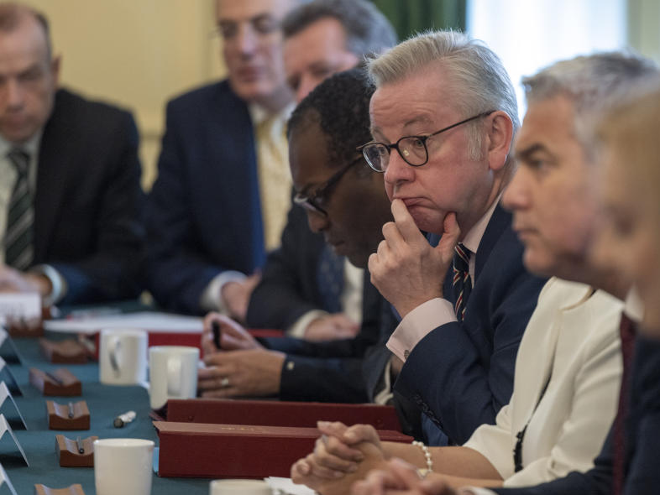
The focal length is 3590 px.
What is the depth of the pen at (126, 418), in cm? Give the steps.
Edges: (113, 425), (136, 413)
True size parallel to the image plane ≈ 3.3 cm
Size in pixels = √((136 − 113)² + (425 − 413)²) = 26 px
Depth = focal length × true size / size in pixels = 3590 × 3.3 / 26 = 455.7 cm
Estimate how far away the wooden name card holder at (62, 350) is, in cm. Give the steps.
Edges: (41, 351), (91, 351)
True size parallel to the image plane ≈ 7.0 cm
Size in pixels = 91 − 41 = 50 px
Depth = focal length × true size / size in pixels = 3590 × 7.0 / 50 = 502.6 cm
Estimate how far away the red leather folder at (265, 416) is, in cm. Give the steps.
Edges: (162, 409), (398, 418)
True size parallel to the image plane ≈ 29.3 cm
Size in pixels = √((398 − 162)² + (418 − 409)²) = 236 px
Depth = focal length × true size / size in pixels = 3590 × 29.3 / 236 = 445.7 cm
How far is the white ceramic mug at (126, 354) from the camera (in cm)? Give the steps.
Edges: (123, 329), (123, 386)
True size parallel to the image plane ≈ 7.7 cm
Size in pixels = 386 − 329 = 57 px
Depth = focal length × true size / size in pixels = 3590 × 7.7 / 57 = 485.0 cm
